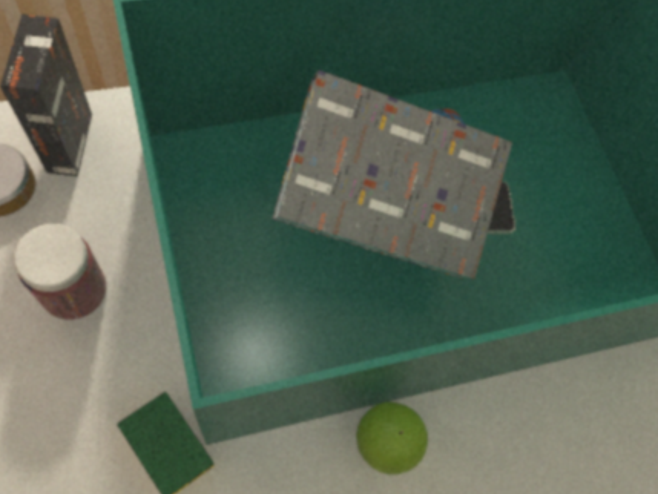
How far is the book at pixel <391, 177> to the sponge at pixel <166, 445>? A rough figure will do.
362 mm
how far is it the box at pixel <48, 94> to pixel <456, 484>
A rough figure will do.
594 mm
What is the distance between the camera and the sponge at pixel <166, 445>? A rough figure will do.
613 mm
